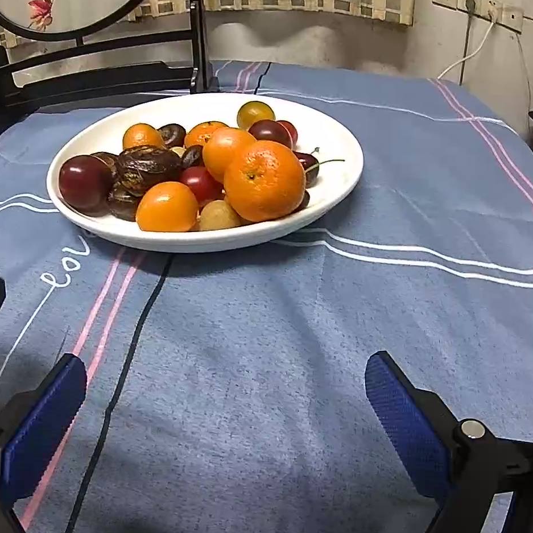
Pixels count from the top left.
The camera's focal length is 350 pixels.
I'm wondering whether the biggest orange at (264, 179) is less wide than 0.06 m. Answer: yes
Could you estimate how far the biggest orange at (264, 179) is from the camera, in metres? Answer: 0.174 m
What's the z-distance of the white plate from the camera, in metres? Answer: 0.306 m
